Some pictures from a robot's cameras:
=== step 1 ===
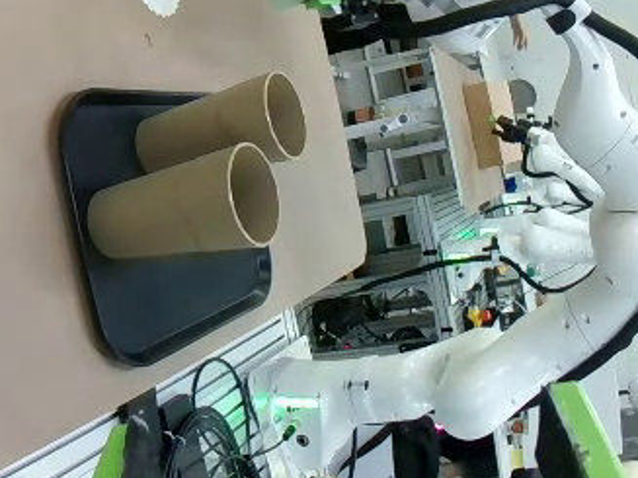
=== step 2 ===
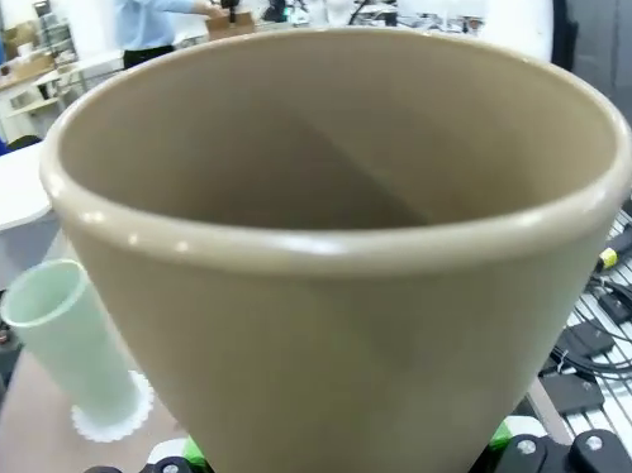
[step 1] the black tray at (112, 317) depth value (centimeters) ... 62
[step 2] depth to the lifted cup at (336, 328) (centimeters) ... 4
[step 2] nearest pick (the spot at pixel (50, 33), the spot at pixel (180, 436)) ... spot at pixel (180, 436)
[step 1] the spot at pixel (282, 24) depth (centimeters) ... 109
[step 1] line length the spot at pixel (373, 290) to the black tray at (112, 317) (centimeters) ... 223
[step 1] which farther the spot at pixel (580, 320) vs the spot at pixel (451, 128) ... spot at pixel (451, 128)
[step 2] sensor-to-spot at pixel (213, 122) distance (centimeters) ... 10
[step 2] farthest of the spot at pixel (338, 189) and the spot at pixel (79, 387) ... spot at pixel (79, 387)
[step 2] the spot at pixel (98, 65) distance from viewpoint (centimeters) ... 297
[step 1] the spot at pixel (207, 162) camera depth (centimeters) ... 56
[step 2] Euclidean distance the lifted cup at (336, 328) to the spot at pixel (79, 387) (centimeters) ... 41
